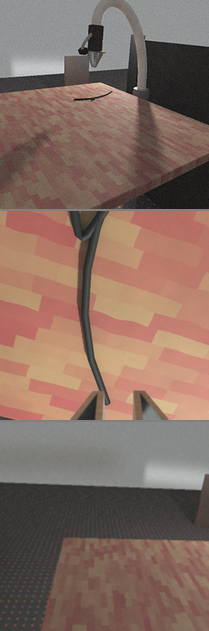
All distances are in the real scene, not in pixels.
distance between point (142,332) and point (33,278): 106 mm.
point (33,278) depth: 235 mm.
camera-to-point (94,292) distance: 240 mm.
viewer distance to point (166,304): 242 mm.
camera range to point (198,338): 257 mm.
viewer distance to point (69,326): 257 mm.
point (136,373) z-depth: 281 mm.
